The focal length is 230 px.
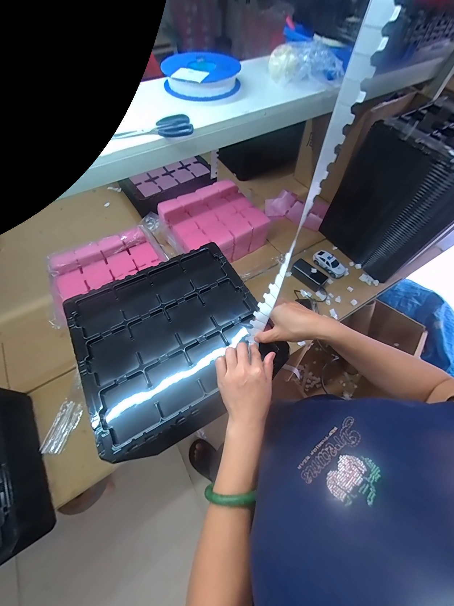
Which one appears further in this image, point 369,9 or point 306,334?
point 306,334

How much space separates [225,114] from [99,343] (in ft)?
2.601

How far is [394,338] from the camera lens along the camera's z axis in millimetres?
1145

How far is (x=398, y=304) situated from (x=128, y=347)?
1374mm

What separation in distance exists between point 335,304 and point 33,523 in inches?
37.70

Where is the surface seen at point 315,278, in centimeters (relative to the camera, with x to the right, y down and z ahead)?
(31.2, -8.7, 81.4)

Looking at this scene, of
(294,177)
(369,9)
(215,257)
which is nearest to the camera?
(369,9)

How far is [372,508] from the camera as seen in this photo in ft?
0.647

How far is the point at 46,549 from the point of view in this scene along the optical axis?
998mm

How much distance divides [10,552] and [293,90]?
1.186 metres

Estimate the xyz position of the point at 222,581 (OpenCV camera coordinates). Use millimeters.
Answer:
(-6, 318, 262)

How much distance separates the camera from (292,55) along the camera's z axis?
1.851 feet

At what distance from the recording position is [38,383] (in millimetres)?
656

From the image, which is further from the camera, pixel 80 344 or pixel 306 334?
pixel 80 344

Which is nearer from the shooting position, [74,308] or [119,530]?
[74,308]

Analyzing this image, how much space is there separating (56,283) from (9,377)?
0.287 m

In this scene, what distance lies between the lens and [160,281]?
53.1 cm

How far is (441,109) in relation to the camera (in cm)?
66.5

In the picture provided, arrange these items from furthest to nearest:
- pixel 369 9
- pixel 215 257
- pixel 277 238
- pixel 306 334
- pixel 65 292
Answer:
1. pixel 277 238
2. pixel 65 292
3. pixel 215 257
4. pixel 306 334
5. pixel 369 9

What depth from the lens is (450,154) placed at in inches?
22.26

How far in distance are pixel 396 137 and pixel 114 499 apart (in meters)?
1.827

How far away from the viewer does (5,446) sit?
1.689 feet

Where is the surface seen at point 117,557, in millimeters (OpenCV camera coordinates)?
(-515, 1194, 1079)
